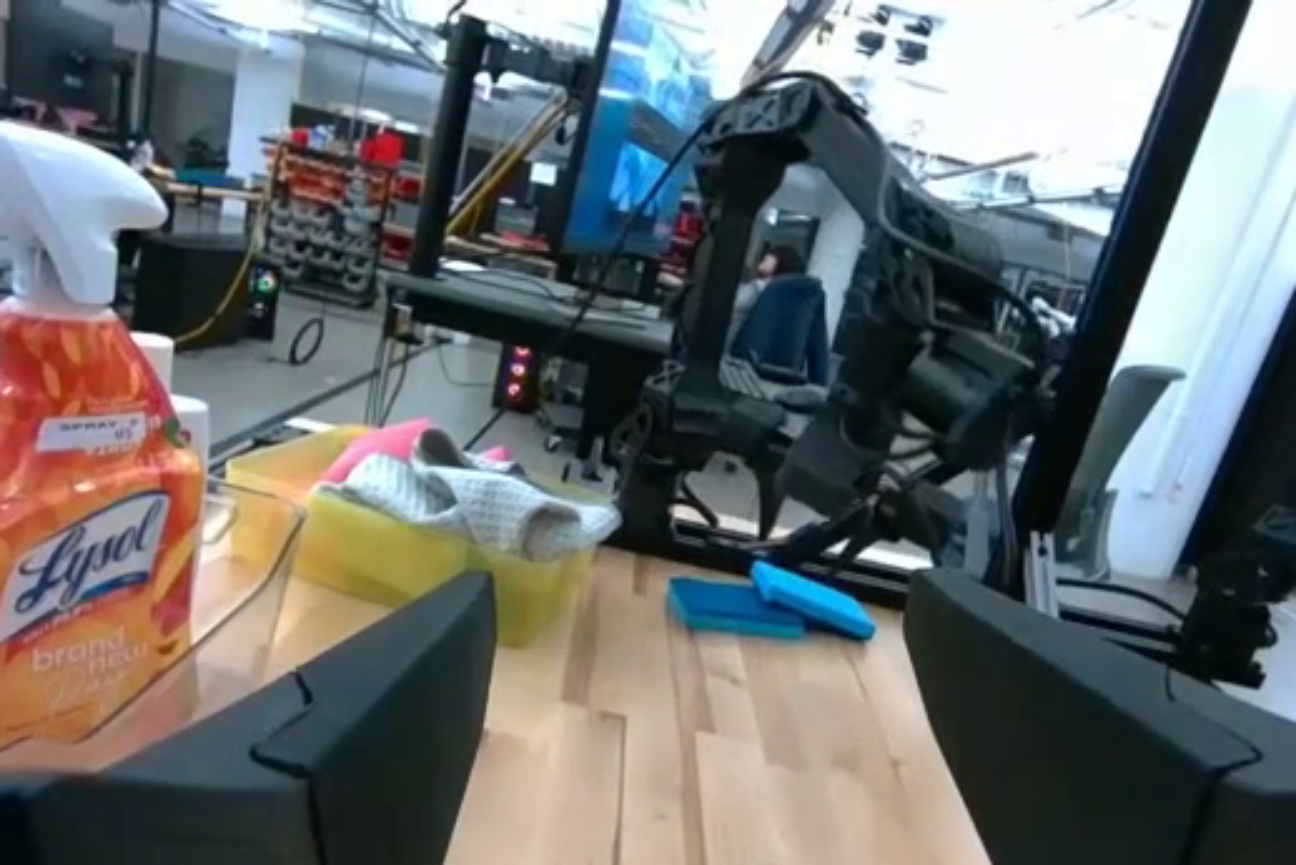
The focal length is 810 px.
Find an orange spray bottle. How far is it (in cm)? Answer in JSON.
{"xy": [41, 537], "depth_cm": 29.9}
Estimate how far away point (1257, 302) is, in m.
3.82
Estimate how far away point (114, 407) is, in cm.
31.7
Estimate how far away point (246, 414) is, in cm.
358.2
